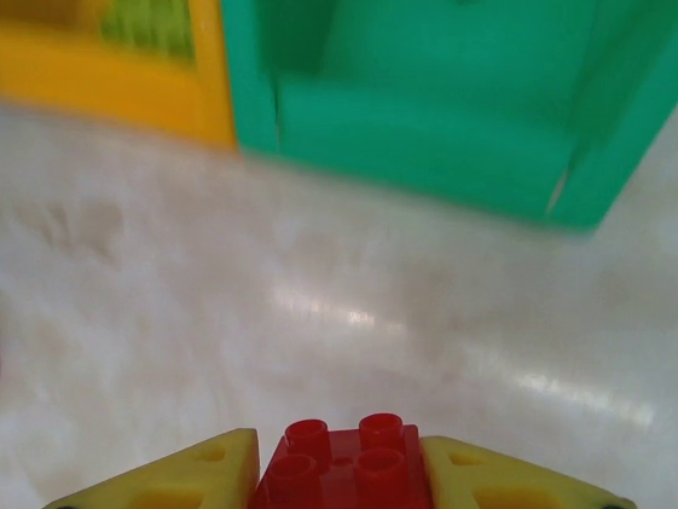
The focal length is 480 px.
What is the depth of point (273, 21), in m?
0.14
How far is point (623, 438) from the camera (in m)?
0.17
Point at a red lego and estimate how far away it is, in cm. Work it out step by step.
Pixel: (343, 496)
Edges: (258, 488), (428, 488)
Span in the image = 428 - 258 = 170 px
True span ≈ 2.9 cm
Distance from the camera = focal length × true span / span in the image = 480 × 2.9 / 170 = 8.2 cm
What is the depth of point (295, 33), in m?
0.16
